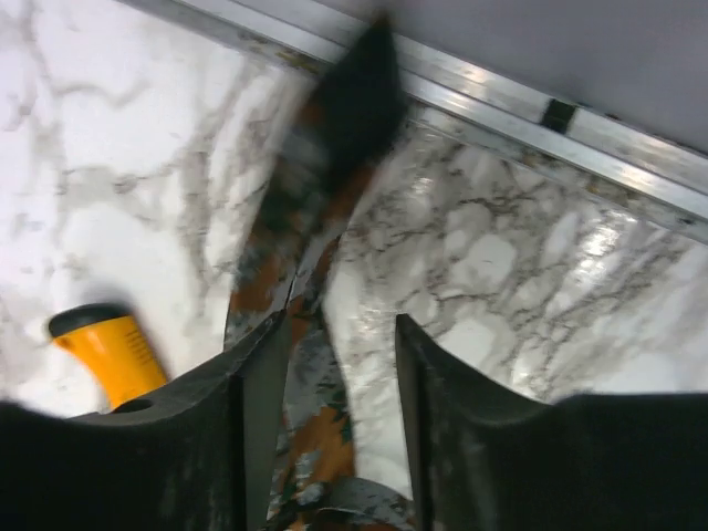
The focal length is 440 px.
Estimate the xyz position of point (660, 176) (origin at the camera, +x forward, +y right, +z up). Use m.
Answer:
(0.179, 0.127, 0.038)

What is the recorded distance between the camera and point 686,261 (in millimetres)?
184

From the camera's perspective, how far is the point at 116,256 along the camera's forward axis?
0.240 meters

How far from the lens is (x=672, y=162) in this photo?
0.579ft

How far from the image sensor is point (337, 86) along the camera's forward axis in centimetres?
19.0

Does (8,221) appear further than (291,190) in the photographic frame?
Yes

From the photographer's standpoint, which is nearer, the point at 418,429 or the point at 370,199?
the point at 418,429

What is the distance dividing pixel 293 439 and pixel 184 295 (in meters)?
0.097

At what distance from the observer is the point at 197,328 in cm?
23.9

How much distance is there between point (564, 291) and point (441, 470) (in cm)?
14.5

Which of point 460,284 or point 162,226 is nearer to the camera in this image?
point 460,284

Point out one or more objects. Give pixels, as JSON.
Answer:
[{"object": "tie", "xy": [315, 426]}]

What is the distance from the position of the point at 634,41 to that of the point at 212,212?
20.1cm

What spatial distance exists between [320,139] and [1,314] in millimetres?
234

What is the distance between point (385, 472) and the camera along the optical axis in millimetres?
234

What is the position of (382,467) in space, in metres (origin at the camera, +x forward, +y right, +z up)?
(0.234, 0.013, -0.108)

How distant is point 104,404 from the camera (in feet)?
0.865

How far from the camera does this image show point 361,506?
0.225 m
